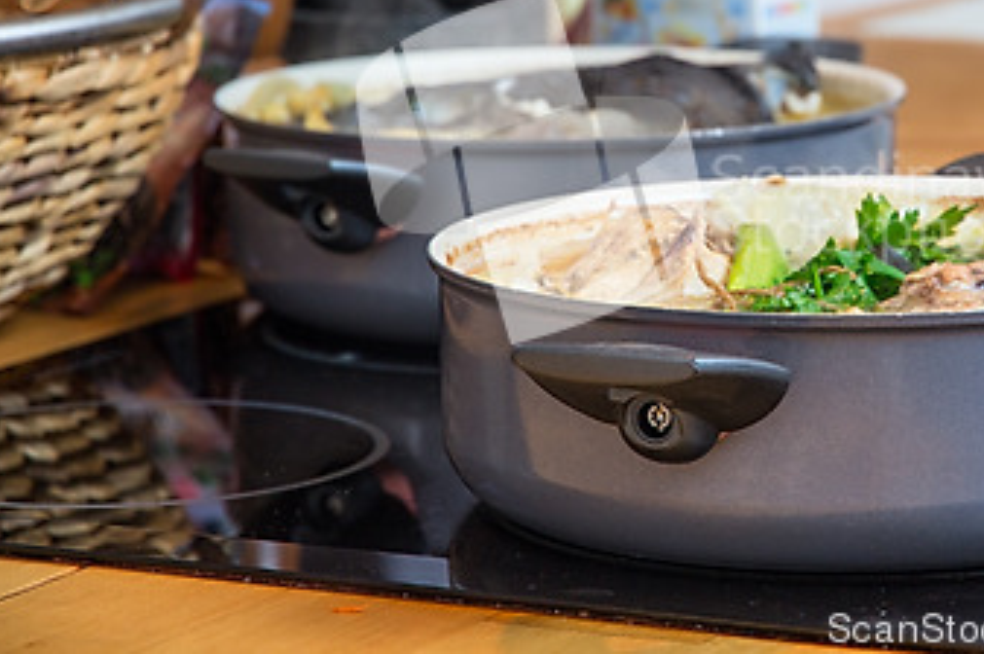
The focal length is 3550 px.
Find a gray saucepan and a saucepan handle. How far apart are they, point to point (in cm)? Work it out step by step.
Gray saucepan: pixel (856, 410), depth ≈ 109.8 cm
Saucepan handle: pixel (658, 392), depth ≈ 109.7 cm
Difference across the image ≈ 6.2 cm
Depth difference = 109.8 - 109.7 = 0.1 cm
Straight-line distance = sqrt(difference across the image^2 + depth difference^2) = sqrt(6.2^2 + 0.1^2) = 6.2 cm
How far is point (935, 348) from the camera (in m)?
1.10
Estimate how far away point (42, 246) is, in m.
1.41
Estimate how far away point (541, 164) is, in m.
1.34
